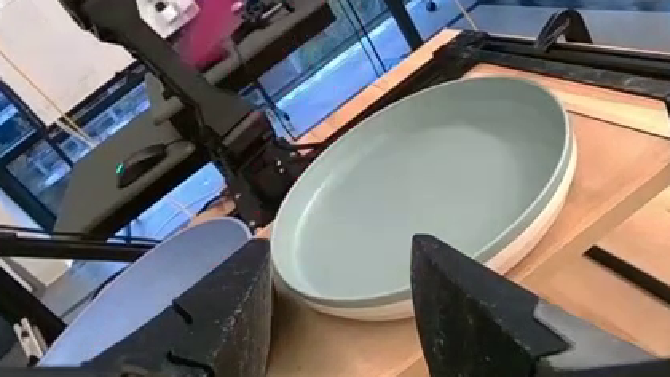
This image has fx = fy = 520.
distance camera the mint plate at (442, 178)
Use cm. Return JSON. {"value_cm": 32.1}
How far is the spot at pixel (300, 150) from where the picture was taken in cm? Return JSON. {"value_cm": 78.8}
For this image, determine the depth of the spot at pixel (114, 13). Use cm. Return JSON. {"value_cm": 65.4}
Camera distance of the spot at pixel (369, 202) in cm? Return JSON. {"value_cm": 34.3}
What's the spatial distance between the spot at pixel (369, 202) and the spot at pixel (581, 192) in cm? Return JSON. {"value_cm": 12.5}
what is distance of the spot at pixel (21, 294) to the camera
Use cm. Return JSON. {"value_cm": 66.2}
